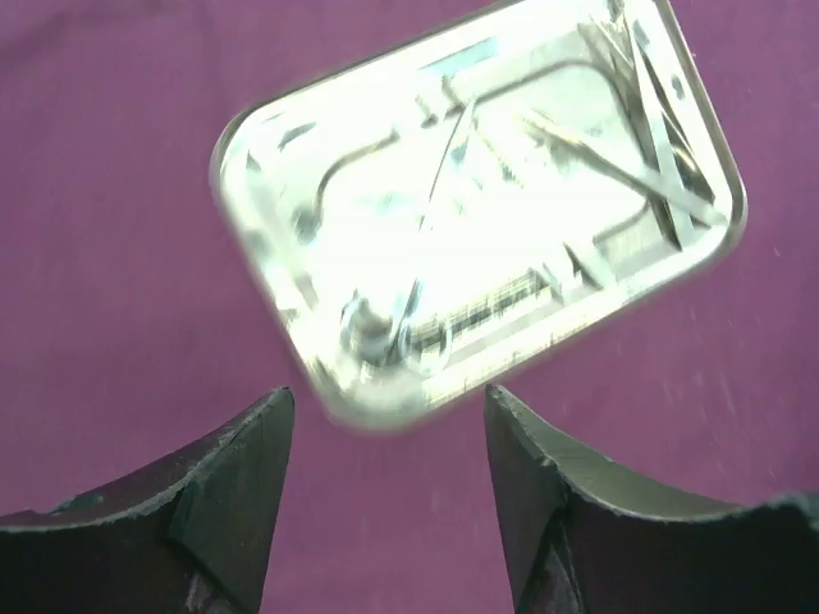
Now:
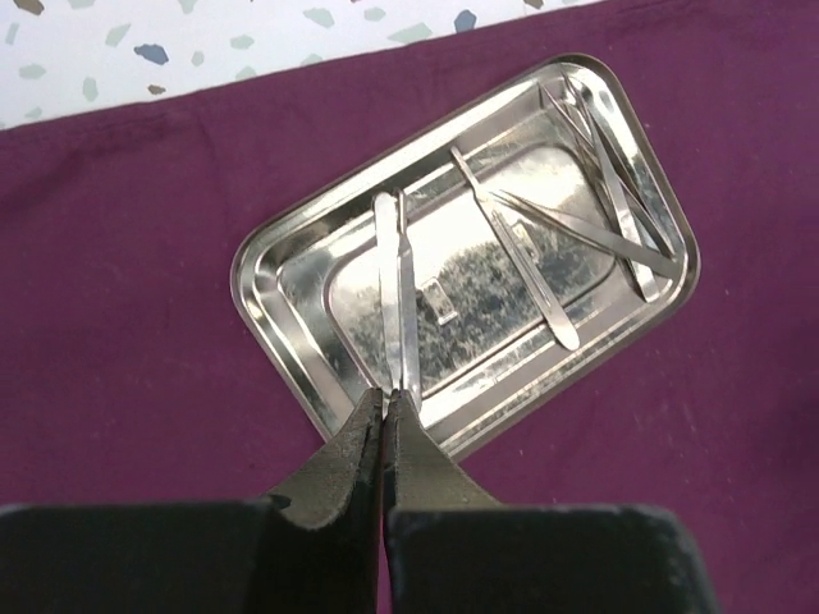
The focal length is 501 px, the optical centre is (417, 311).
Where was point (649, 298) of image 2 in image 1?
[685, 247]
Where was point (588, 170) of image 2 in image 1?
[624, 96]
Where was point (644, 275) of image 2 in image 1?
[681, 220]
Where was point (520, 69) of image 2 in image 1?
out of view
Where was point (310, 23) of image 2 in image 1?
out of view
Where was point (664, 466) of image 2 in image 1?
[695, 448]
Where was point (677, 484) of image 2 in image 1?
[709, 472]
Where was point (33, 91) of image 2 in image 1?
out of view
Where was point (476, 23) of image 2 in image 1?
out of view
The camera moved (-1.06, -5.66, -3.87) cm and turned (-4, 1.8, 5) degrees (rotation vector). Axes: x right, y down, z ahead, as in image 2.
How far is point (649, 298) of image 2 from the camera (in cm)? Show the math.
Same point in image 1: (685, 247)
Lens distortion: small
Corrected for the turn = (685, 247) rotated by (4, -1.8, -5) degrees = (660, 190)
Disparity in y = 190 - 298 = -108 px
Pixels from centre = 190 - 311 = -121 px
Depth = (focal length * move down - pixels from centre * move ahead) / disparity = (501 * (-5.66) - (-121) * (-3.87)) / (-108) = (-2835.66 - 468.27) / (-108) = -3303.93 / (-108) = 30.6 cm
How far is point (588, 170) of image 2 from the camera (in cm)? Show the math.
Same point in image 1: (624, 96)
Lens distortion: small
Corrected for the turn = (624, 96) rotated by (4, -1.8, -5) degrees = (591, 39)
Disparity in y = 39 - 170 = -131 px
Pixels from centre = 39 - 311 = -272 px
Depth = (focal length * move down - pixels from centre * move ahead) / disparity = (501 * (-5.66) - (-272) * (-3.87)) / (-131) = (-2835.66 - 1052.64) / (-131) = -3888.3 / (-131) = 29.7 cm
